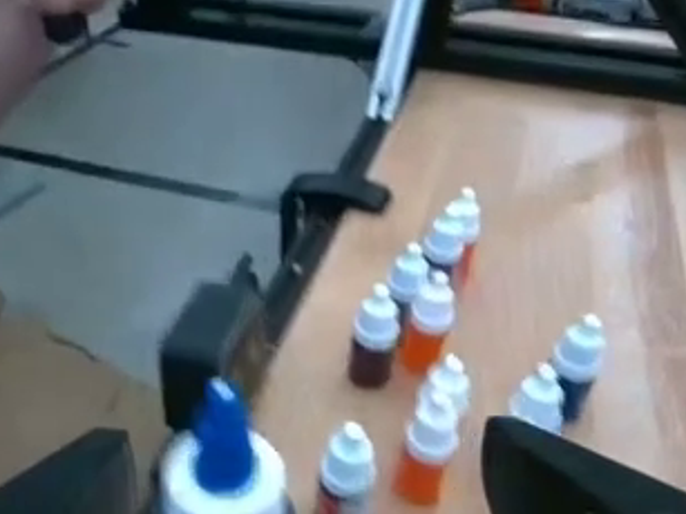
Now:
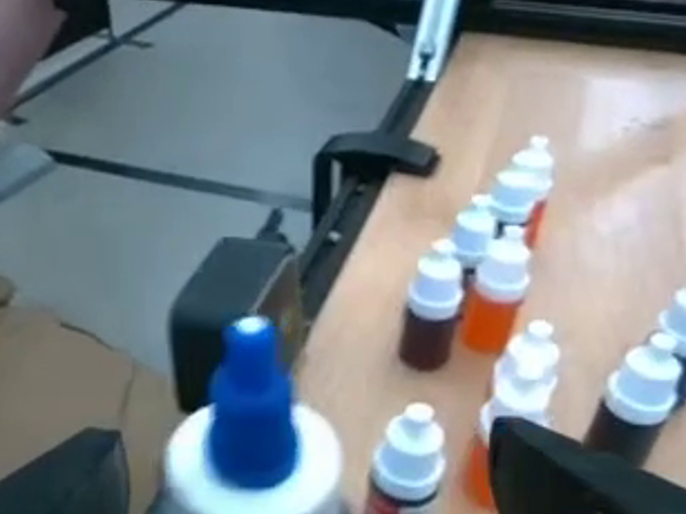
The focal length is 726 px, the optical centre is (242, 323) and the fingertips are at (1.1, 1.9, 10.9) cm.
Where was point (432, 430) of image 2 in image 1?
[365, 444]
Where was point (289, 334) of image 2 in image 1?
[255, 362]
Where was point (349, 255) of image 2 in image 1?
[308, 288]
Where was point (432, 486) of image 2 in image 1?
[365, 488]
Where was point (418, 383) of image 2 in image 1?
[362, 400]
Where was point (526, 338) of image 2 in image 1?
[443, 370]
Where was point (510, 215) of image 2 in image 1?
[443, 257]
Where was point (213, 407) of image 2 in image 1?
[199, 443]
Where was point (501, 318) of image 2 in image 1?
[431, 347]
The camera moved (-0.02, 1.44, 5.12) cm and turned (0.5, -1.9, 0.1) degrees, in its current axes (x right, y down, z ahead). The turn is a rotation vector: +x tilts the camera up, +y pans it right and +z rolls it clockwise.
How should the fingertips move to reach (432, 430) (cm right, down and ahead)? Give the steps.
Same point in image 1: (365, 444)
Lens distortion: small
With the camera's turn undone = (365, 444) rotated by (-0.5, 1.9, -0.1) degrees = (390, 451)
Disparity in x = 390 - 432 = -42 px
Pixels from centre = 390 - 242 = 148 px
Depth = (focal length × move right - pixels from centre × move ahead) / disparity = (726 × (-0.02) - 148 × 5.12) / (-42) = (-14.52 - 757.76) / (-42) = -772.28 / (-42) = 18.4 cm
Right of the camera = (x - centre x) × depth / focal length = (432 - 242) × 18.4 / 726 = 4.8 cm
Down from the camera = (y - centre y) × depth / focal length = (430 - 323) × 18.4 / 726 = 2.7 cm
Offset = (right, down, depth) - fingertips = (4.8, 2.7, 18.4) - (1.1, 1.9, 10.9) = (3.7, 0.8, 7.5) cm
Between the fingers? no
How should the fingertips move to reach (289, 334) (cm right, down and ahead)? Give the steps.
Same point in image 1: (255, 362)
Lens distortion: small
With the camera's turn undone = (255, 362) rotated by (-0.5, 1.9, -0.1) degrees = (279, 368)
Disparity in y = 368 - 334 = 34 px
Pixels from centre = 368 - 323 = 45 px
Depth = (focal length × move down - pixels from centre × move ahead) / disparity = (726 × 1.44 - 45 × 5.12) / 34 = (1045.44 - 230.4) / 34 = 815.04 / 34 = 24.0 cm
Right of the camera = (x - centre x) × depth / focal length = (289 - 242) × 24.0 / 726 = 1.6 cm
Down from the camera = (y - centre y) × depth / focal length = (334 - 323) × 24.0 / 726 = 0.4 cm
Offset = (right, down, depth) - fingertips = (1.6, 0.4, 24.0) - (1.1, 1.9, 10.9) = (0.5, -1.5, 13.1) cm
Between the fingers? no
